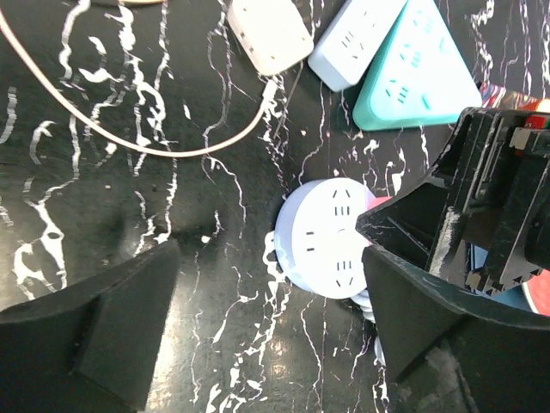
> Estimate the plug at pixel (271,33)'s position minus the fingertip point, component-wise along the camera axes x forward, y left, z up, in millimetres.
114, 1, 158
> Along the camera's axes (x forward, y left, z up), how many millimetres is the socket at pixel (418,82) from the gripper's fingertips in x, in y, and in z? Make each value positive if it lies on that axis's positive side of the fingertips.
166, -137, 140
